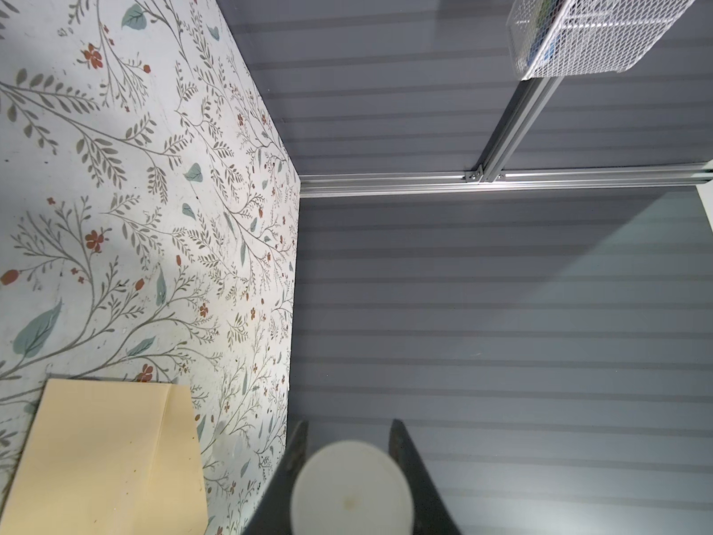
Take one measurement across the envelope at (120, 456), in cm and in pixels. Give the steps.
Real span ≈ 13.7 cm
Opposite edges: (20, 456), (201, 456)
Span in pixels = 201 − 20 = 181 px
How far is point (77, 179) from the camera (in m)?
0.188
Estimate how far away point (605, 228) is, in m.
0.682
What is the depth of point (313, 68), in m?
0.473
